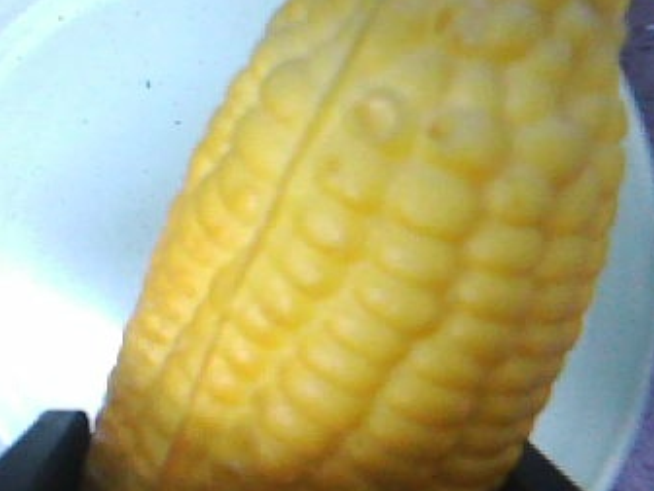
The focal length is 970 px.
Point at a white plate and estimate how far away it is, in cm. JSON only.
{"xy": [10, 88], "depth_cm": 23.3}
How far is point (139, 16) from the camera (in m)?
0.23
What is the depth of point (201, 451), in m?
0.10
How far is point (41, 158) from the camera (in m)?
0.24
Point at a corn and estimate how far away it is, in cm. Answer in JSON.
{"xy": [378, 258], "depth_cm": 8.7}
